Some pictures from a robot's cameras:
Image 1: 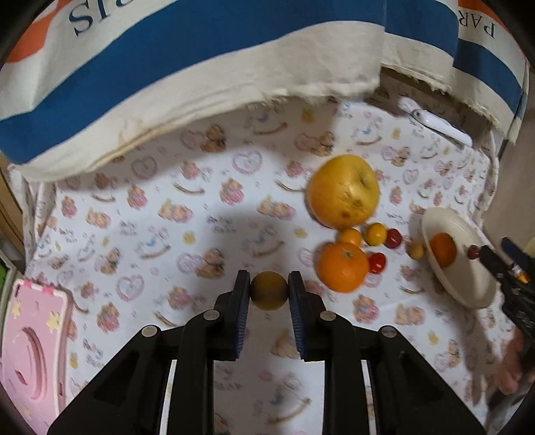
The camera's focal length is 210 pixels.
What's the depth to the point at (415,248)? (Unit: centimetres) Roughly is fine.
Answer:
22 centimeters
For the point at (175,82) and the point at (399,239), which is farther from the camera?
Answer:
the point at (399,239)
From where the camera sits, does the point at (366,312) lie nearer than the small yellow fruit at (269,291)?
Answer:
no
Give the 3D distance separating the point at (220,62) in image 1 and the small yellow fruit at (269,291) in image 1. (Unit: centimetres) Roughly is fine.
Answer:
15 centimeters
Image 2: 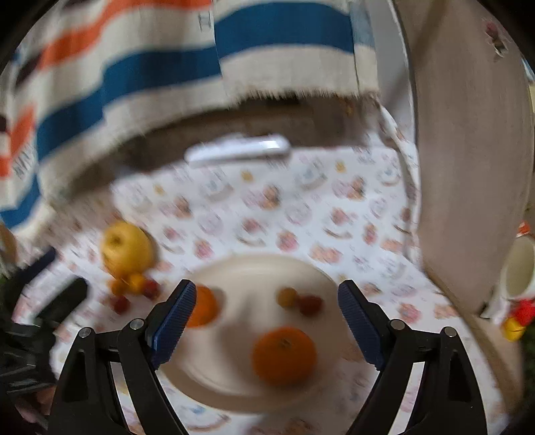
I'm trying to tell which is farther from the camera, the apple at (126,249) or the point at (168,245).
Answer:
the point at (168,245)
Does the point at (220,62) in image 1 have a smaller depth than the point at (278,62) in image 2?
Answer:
yes
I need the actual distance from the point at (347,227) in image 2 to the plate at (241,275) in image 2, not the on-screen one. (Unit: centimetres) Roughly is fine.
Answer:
17 centimeters
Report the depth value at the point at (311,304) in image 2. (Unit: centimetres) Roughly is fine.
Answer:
19 centimeters
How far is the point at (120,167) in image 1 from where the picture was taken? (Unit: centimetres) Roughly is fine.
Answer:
21 centimeters
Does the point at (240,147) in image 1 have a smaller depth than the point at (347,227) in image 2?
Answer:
yes
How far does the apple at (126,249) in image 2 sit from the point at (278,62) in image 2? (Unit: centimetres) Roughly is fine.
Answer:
30 centimeters
